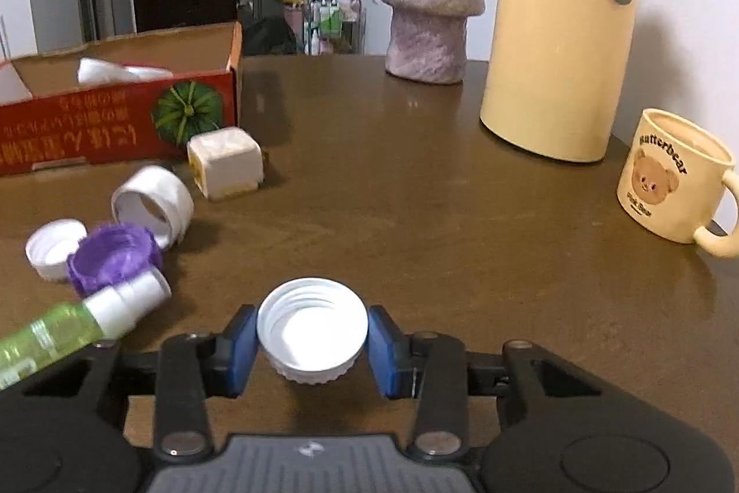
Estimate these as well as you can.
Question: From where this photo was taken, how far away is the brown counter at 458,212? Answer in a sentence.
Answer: The estimated depth of the brown counter from the camera is 28.6 cm.

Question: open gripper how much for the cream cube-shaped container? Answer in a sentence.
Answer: From the image, the width of the cream cube-shaped container is estimated at 5.0 cm.

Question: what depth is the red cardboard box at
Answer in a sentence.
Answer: From the viewpoint of this photo, the red cardboard box is 31.8 cm away.

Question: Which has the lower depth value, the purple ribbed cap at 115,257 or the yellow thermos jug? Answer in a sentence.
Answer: Comparing the purple ribbed cap at 115,257 and the yellow thermos jug, the smaller distance from the camera belongs to the purple ribbed cap.

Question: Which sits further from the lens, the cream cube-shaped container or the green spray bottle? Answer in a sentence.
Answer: Of the green spray bottle and the cream cube-shaped container, the camera is farther from the cream cube-shaped container.

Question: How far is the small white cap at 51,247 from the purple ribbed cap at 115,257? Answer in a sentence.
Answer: The small white cap at 51,247 and the purple ribbed cap at 115,257 sit about 4.4 cm from each other.

